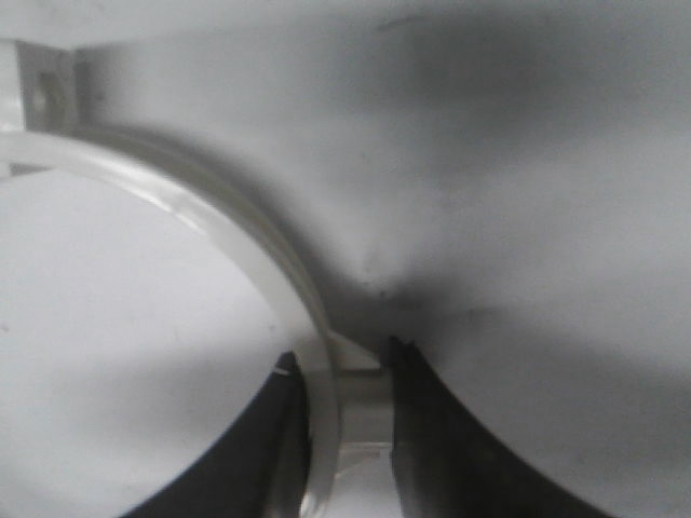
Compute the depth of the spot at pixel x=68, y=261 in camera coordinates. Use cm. 12.6 cm
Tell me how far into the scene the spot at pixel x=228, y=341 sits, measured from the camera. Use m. 0.128 m
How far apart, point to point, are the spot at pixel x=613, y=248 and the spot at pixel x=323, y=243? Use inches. 2.5 in
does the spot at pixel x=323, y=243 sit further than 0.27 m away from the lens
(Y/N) N
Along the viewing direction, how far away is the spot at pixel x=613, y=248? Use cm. 11.8 cm
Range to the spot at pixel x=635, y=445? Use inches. 5.1 in
